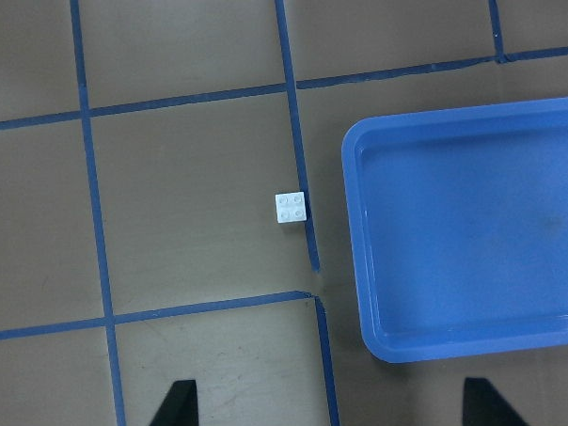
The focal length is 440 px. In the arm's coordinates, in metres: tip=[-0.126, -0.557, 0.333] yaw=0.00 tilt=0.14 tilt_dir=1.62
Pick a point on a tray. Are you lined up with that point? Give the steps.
Tray: at (472, 201)
Where the gripper would land: (312, 288)
Gap right in the picture ≈ 0.186 m
Gap up in the picture ≈ 0.097 m
Picture right, in the arm's axes = (cos(yaw), sin(yaw)) = (cos(0.00), sin(0.00)) = (1.000, 0.000)
Picture up, in the arm's axes = (-sin(yaw), cos(yaw)) = (0.000, 1.000)
Move = gap right · picture right + gap up · picture up = 0.186 · (1.000, 0.000) + 0.097 · (0.000, 1.000) = (0.186, 0.097) m
Goal = tip + move = (-0.126, -0.557) + (0.186, 0.097) = (0.060, -0.460) m
Length of the move = √(0.186² + 0.097²) = 0.210 m
Lined up (within 0.02 m)? 0.210 ≥ 0.02, so no
